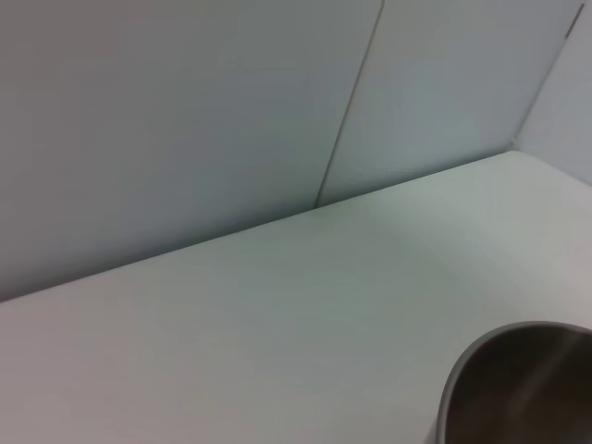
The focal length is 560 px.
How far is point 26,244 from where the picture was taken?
1.117 feet

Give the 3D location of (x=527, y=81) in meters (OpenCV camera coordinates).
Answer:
(0.294, -0.177, 0.704)

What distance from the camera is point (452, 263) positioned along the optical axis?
49.9cm

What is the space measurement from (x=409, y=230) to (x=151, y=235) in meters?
0.244

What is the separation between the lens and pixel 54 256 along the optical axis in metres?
0.359

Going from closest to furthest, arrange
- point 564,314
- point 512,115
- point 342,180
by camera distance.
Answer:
point 564,314, point 342,180, point 512,115

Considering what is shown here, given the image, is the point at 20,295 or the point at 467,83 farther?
the point at 467,83

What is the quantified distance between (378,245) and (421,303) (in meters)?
0.074

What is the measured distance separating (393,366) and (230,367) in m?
0.109

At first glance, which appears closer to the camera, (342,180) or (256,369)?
(256,369)

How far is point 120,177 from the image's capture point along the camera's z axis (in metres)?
0.358

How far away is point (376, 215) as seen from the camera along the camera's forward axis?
535 millimetres

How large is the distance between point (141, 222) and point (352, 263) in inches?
6.78

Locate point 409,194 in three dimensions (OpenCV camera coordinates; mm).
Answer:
(125, -31, 590)

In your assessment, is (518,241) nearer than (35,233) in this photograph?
No

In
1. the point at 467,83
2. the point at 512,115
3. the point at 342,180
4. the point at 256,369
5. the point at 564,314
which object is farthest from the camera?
the point at 512,115

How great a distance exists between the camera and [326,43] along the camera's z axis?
0.415 meters

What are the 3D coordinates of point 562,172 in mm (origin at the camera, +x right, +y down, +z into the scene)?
(364, -69, 759)

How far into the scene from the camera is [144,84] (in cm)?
33.2

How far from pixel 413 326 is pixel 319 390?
105 mm

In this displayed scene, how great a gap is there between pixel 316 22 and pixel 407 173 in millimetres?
261

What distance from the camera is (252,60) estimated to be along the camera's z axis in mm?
376

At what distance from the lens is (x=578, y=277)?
0.533 m
